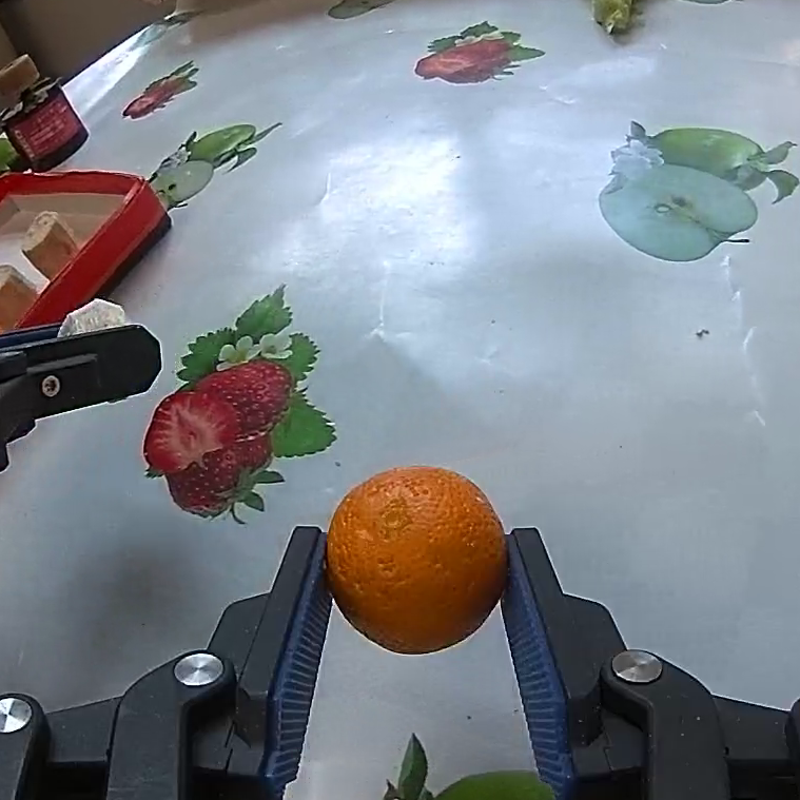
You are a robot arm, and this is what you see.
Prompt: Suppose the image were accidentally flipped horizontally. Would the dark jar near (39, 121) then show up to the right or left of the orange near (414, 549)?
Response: right

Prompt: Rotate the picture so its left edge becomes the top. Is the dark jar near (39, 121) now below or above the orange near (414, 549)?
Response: above

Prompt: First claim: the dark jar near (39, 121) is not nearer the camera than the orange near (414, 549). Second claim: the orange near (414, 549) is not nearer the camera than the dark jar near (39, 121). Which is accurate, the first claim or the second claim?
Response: the first claim

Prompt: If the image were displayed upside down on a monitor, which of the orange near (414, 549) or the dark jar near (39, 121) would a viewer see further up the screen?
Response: the orange

